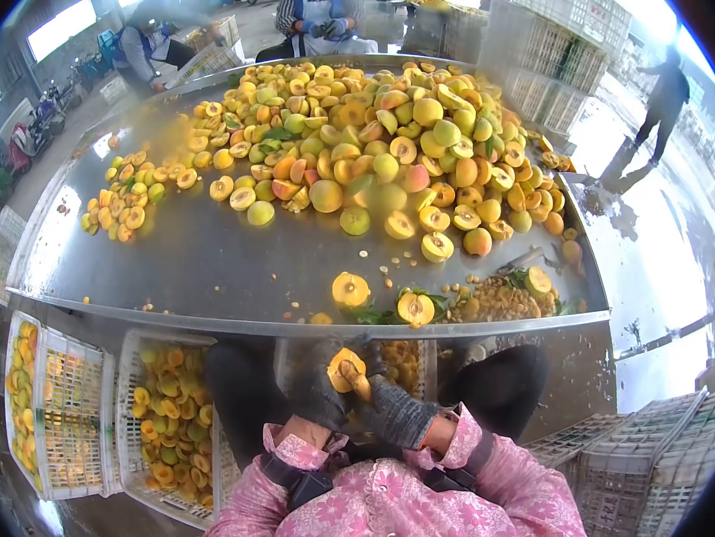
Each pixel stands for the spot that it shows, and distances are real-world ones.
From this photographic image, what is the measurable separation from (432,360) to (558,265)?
1.232 feet

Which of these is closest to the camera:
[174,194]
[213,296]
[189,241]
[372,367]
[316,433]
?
[316,433]

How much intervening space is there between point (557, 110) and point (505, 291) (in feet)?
3.750

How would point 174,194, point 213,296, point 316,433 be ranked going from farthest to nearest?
point 174,194
point 213,296
point 316,433

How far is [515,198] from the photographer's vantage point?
20.57 inches

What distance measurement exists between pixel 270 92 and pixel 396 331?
0.765m

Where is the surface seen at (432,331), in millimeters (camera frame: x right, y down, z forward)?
(116, 97, 409)

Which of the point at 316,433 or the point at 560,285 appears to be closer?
the point at 316,433

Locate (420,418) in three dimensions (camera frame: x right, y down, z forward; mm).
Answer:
(76, 176, 286)

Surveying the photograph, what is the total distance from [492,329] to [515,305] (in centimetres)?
7.0

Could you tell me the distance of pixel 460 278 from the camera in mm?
512

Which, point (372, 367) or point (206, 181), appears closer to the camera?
point (372, 367)

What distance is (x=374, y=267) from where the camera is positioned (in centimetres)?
51.2

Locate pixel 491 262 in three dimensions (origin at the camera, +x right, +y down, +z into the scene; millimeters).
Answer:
(281, -14, 530)

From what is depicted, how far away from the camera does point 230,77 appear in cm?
92.6

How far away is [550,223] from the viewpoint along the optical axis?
551 millimetres

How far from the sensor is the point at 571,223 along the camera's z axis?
56.2cm

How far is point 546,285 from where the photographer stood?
17.53 inches

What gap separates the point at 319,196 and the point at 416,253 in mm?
221

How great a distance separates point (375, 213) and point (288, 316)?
261 mm

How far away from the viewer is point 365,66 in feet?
3.068

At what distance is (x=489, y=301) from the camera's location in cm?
45.6
